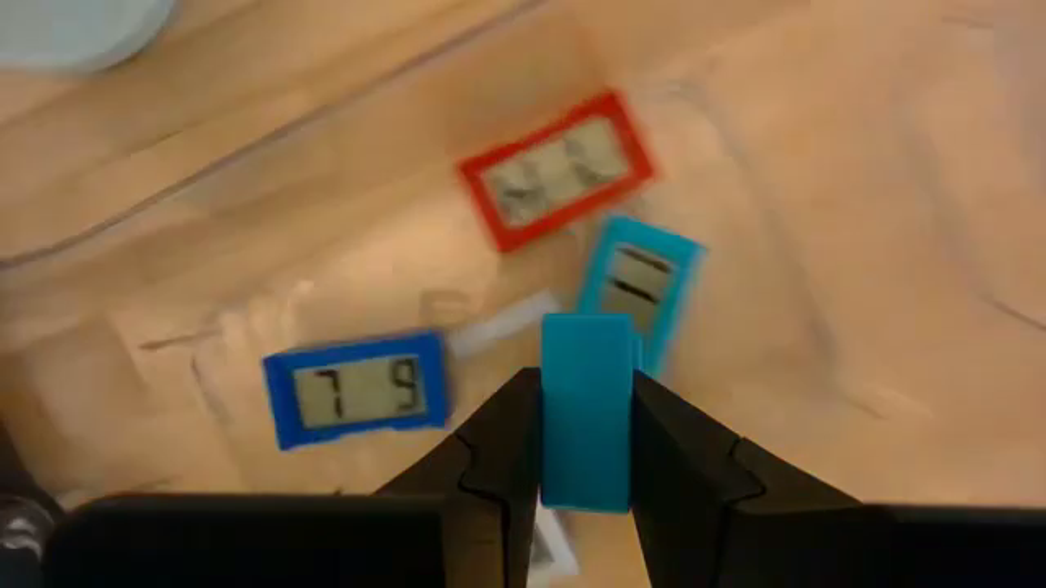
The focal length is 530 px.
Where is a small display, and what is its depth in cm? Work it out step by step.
Pixel: (561, 172)
Edges: (479, 210), (635, 135)
Span in pixels = √((635 − 479)² + (210 − 135)²) = 173 px
True span ≈ 6.0 cm
Depth = focal length × true span / span in pixels = 530 × 6.0 / 173 = 18.4 cm
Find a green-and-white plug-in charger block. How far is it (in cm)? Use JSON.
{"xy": [62, 35], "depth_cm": 18.7}
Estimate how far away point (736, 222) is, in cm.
20.0
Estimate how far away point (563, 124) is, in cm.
18.3
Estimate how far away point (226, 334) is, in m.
0.204
